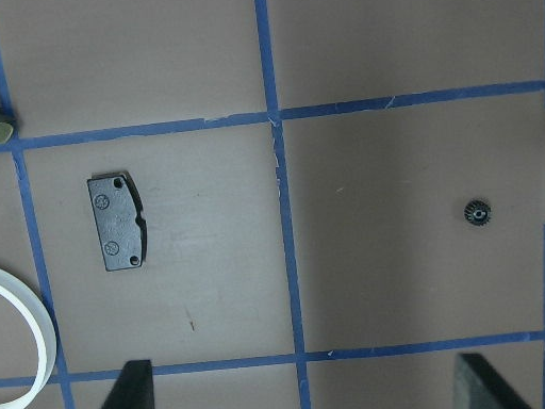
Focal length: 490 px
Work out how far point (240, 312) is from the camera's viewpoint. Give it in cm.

48.3

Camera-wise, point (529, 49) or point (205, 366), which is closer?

point (529, 49)

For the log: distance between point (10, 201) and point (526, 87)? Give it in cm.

47.9

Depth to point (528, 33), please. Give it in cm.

42.1

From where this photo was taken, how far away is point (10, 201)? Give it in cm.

45.8

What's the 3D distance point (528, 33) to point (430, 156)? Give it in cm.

13.0

